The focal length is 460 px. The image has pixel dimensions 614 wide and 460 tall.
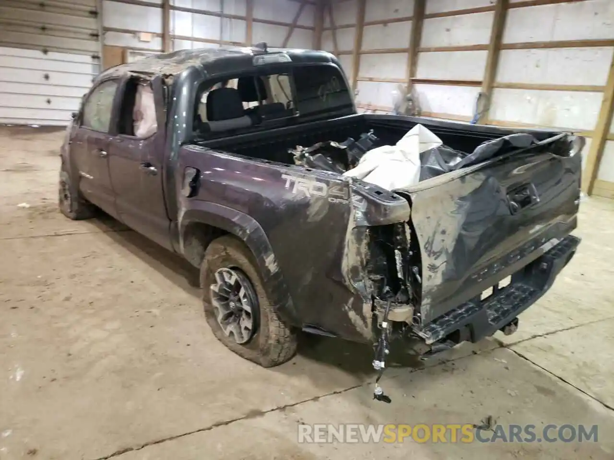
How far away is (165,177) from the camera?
3.11m

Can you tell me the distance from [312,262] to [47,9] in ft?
45.7

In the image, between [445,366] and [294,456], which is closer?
[294,456]

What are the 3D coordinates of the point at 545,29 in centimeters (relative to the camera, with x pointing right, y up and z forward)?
(451, 379, 875)

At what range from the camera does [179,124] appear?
302cm

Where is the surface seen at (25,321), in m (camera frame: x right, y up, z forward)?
(-1.91, -0.62, 3.14)

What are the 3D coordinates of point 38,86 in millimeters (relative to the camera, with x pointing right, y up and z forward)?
(-7483, 4019, 12875)

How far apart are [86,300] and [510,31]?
9563 millimetres

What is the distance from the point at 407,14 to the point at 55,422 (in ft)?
41.2

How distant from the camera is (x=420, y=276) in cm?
190

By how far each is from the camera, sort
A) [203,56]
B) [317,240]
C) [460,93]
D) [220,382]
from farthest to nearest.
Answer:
[460,93]
[203,56]
[220,382]
[317,240]

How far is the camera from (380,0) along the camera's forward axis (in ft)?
43.3

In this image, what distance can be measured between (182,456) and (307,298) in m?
0.90

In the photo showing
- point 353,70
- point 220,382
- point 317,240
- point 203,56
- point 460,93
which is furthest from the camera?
point 353,70

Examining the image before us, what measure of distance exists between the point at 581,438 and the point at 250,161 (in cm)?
217

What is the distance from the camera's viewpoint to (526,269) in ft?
8.95

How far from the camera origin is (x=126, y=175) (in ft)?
11.9

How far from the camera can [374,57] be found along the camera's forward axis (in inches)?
531

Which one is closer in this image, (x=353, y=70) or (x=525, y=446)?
(x=525, y=446)

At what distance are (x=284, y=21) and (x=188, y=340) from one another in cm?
1468

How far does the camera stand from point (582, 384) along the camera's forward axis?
8.86 feet

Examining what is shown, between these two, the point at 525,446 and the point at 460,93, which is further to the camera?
the point at 460,93

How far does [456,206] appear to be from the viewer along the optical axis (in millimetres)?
2000
